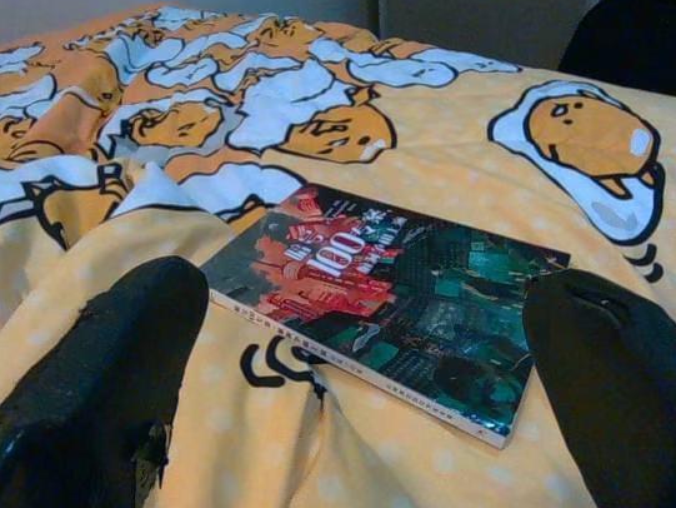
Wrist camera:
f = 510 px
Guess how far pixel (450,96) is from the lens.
Looks like 527 mm.

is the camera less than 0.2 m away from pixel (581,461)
yes

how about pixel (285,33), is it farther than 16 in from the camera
yes

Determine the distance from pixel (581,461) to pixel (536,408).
Straight line: 182 mm.

